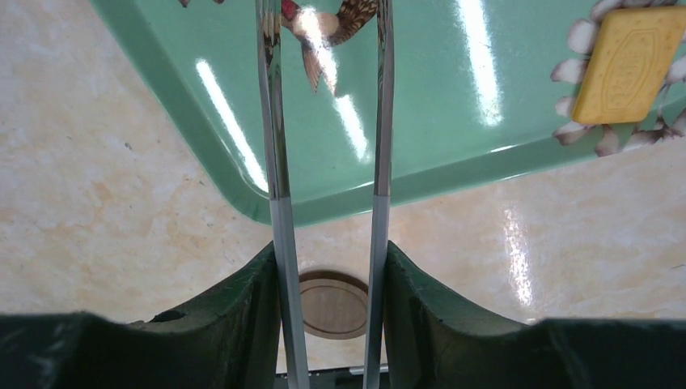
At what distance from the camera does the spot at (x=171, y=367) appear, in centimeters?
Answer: About 4.5cm.
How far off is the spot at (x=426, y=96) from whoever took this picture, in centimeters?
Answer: About 20.1cm.
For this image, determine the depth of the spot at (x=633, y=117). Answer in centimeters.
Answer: About 18.6cm.
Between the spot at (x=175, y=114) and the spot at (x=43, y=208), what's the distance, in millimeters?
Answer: About 186mm.
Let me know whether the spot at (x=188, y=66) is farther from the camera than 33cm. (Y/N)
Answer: N.
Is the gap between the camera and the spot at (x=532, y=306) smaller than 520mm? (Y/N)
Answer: Y.
